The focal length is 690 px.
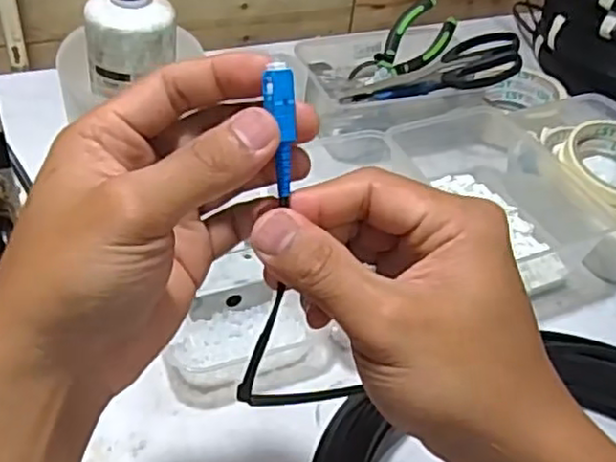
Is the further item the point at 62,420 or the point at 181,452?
the point at 181,452

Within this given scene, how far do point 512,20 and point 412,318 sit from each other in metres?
0.779

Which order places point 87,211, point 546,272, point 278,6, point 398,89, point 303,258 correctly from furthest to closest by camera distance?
point 278,6, point 398,89, point 546,272, point 303,258, point 87,211

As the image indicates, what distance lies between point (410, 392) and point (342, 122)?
1.496ft

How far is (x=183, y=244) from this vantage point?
0.928 ft

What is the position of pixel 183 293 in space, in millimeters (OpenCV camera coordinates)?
(-51, 26, 281)

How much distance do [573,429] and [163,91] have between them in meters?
0.190

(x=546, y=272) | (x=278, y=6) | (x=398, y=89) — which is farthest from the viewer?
(x=278, y=6)

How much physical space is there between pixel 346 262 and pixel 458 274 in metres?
0.040

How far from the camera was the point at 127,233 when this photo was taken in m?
0.218

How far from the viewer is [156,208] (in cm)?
22.1

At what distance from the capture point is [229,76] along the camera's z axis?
0.837 feet

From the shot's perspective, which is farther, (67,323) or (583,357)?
(583,357)

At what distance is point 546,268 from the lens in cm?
55.6

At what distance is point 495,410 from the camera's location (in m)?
0.232

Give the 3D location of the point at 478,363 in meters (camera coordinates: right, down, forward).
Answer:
(0.057, 0.044, 0.232)

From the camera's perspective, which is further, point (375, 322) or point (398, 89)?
point (398, 89)

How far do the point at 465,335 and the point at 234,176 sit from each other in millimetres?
94

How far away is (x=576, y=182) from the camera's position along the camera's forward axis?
1.825ft

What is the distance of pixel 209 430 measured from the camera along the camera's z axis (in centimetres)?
43.3

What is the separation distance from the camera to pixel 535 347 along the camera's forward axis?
247 millimetres

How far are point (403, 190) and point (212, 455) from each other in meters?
0.246

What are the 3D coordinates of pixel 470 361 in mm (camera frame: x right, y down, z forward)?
(54, 43, 231)
